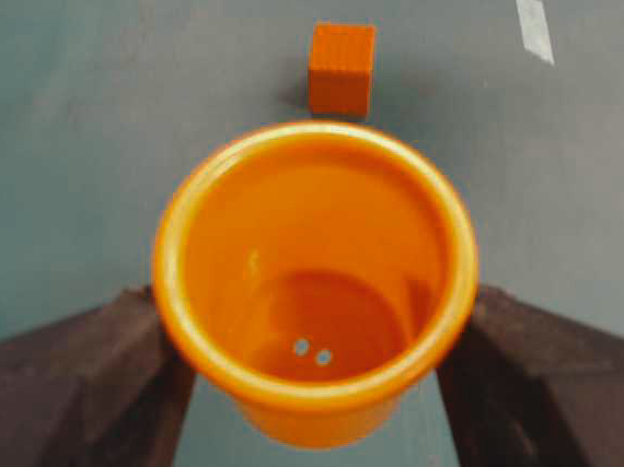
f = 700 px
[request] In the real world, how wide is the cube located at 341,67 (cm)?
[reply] 2.4 centimeters
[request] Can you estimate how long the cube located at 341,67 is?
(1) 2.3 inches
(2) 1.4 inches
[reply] 2
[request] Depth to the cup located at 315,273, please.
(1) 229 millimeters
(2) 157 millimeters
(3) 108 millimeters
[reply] 2
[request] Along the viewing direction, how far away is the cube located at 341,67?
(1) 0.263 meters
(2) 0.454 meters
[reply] 1
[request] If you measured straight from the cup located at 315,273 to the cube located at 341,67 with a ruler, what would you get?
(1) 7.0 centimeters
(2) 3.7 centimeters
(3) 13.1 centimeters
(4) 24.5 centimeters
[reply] 3
